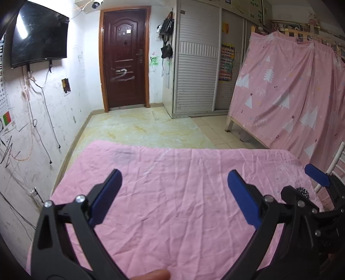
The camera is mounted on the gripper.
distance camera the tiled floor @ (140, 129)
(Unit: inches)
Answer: About 72.4 in.
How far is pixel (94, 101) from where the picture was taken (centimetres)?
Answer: About 213.0 cm.
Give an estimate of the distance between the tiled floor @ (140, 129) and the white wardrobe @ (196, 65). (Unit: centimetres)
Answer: About 126.7 cm.
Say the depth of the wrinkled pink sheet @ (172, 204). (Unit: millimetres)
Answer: About 183 mm.
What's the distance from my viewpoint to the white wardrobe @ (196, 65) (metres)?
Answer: About 1.770 m.
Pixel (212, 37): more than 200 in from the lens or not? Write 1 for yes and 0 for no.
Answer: 0
